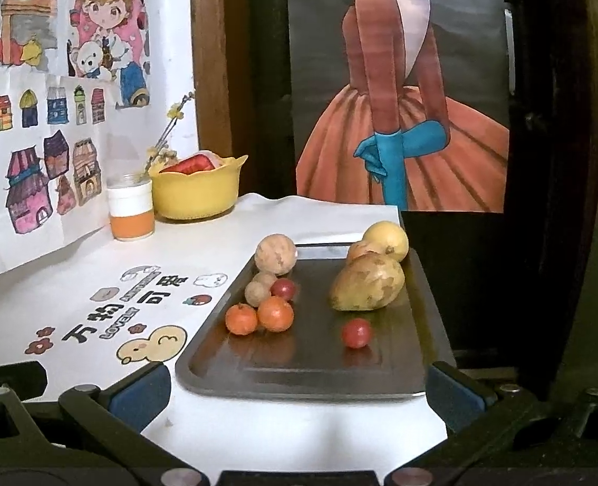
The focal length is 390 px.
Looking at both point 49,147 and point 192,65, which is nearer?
point 49,147

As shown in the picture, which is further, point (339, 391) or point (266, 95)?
point (266, 95)

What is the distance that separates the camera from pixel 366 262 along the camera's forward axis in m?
0.357

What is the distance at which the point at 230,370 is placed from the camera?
29.1cm

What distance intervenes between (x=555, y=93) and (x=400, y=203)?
56.4cm

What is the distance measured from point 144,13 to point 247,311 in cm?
70.6

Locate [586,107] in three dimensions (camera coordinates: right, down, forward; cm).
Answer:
(66.9, -32.9, 70.0)

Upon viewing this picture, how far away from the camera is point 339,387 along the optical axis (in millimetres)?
251

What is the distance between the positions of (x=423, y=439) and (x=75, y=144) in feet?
1.976

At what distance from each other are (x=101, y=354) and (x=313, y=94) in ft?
2.867

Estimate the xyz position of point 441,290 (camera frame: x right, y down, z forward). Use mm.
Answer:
(436, 142, 1143)

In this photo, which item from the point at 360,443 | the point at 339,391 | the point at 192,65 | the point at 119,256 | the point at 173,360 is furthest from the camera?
the point at 192,65

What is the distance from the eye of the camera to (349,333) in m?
0.305

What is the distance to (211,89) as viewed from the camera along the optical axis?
815 millimetres

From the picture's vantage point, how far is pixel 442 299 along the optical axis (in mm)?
1154

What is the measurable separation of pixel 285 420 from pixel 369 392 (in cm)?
5.8

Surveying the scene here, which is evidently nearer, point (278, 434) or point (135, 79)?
point (278, 434)

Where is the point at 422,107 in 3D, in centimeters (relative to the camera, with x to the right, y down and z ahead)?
(32.8, -36.4, 97.2)

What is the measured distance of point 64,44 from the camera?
482 millimetres

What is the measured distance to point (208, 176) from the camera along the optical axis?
67.1 cm

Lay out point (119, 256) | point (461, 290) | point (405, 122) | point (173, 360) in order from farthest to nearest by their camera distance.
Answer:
point (461, 290) → point (405, 122) → point (119, 256) → point (173, 360)

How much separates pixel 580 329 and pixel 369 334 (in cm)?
76.9

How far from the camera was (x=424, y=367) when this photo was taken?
27.0 centimetres
